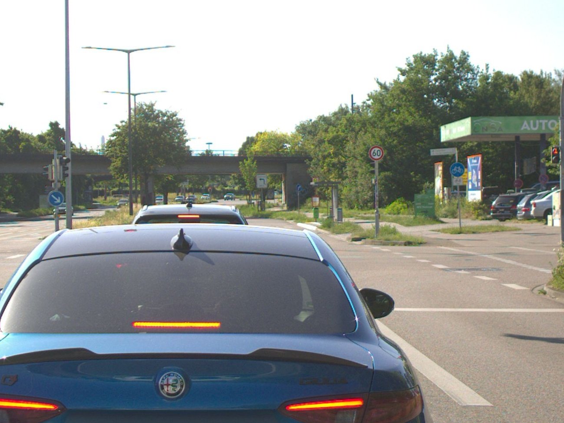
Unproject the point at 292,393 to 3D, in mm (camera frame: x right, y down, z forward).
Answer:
(31, 556, 4596)

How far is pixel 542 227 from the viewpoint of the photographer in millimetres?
60587

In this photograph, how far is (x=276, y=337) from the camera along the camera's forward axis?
4.84 m

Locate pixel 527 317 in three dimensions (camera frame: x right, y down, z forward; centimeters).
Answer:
(329, 142, 2012)

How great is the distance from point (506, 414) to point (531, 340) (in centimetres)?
614

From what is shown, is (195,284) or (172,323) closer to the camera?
(172,323)

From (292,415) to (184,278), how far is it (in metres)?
0.73

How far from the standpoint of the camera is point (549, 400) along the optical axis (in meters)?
11.8

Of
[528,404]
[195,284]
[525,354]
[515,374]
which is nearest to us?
[195,284]

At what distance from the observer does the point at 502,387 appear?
12579 millimetres

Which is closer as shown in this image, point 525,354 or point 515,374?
point 515,374

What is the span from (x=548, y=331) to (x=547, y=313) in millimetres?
2742

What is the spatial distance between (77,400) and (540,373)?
379 inches

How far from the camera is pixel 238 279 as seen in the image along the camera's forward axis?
5220 mm

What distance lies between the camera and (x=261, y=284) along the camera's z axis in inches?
203

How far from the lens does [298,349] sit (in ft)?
16.0

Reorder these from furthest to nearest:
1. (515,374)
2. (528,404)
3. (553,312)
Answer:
(553,312) → (515,374) → (528,404)

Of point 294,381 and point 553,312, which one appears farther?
point 553,312

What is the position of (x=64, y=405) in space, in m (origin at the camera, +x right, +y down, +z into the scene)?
(-0.67, 0.59, 4.56)

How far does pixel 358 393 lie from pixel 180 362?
0.56 meters

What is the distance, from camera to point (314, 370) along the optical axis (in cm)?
459

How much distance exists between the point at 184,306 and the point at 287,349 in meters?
0.41

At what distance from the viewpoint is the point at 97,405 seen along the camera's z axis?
4.53 metres
